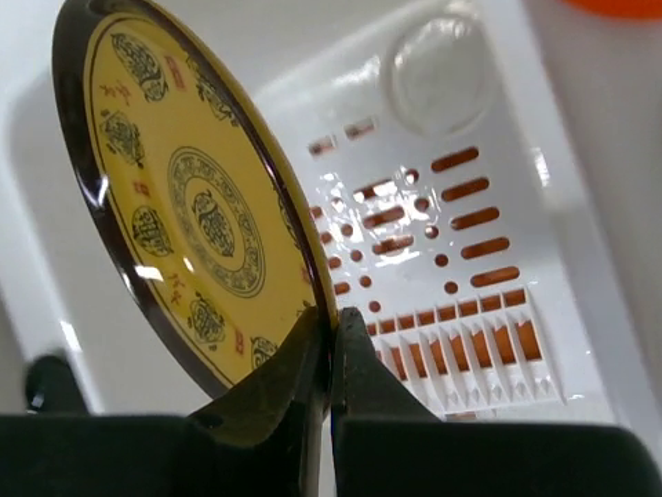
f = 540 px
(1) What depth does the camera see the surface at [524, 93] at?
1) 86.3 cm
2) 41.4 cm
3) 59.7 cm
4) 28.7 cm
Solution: 4
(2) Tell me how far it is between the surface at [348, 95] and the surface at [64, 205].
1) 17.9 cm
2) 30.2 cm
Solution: 1
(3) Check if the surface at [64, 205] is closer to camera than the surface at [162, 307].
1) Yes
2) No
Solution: 2
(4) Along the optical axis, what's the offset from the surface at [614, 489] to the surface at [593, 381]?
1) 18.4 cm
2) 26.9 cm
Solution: 2
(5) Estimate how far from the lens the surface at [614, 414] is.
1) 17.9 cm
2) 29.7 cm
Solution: 2
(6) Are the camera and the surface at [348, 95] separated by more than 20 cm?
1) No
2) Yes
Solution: 2
